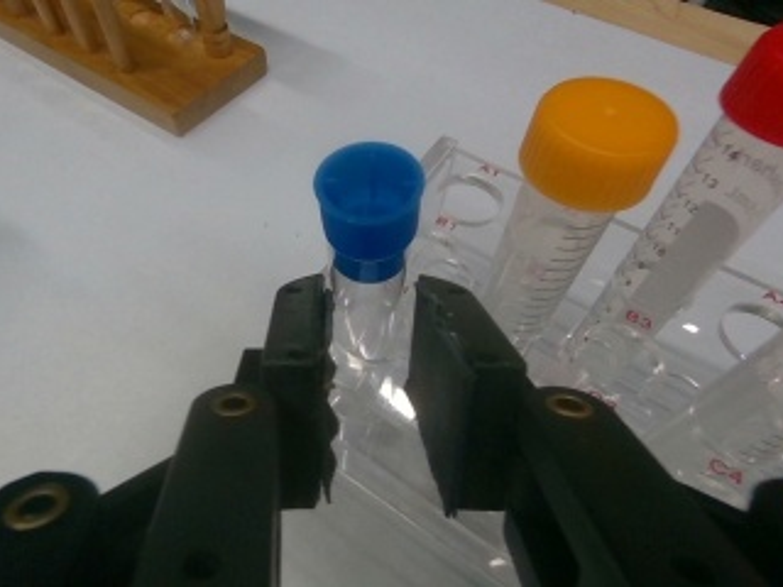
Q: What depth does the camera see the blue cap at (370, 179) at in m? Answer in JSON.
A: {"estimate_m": 0.066}
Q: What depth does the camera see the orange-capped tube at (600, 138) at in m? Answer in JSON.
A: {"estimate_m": 0.077}
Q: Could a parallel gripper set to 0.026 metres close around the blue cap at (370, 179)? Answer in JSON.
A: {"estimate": true}
